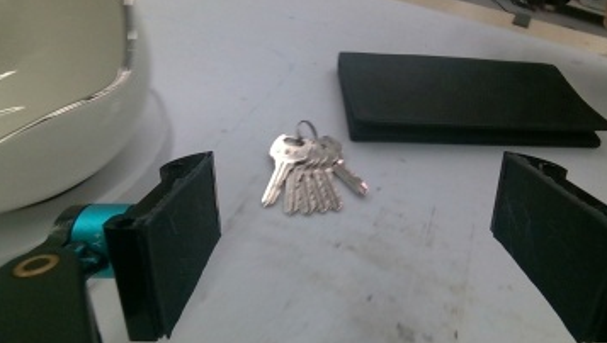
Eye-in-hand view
Can you tell me which is farther away, the wallet @ (463, 101) or the bowl @ (39, 75)? Answer: wallet
Can you tell me which is farther away, the spot at (475, 184) or the spot at (303, 84)? Answer: spot at (303, 84)
Can you tell me which is farther away, the keys @ (306, 177) or the spot at (363, 7)? Answer: spot at (363, 7)
Can you tell me which is farther away, the spot at (279, 94) or the spot at (158, 301)? Answer: spot at (279, 94)
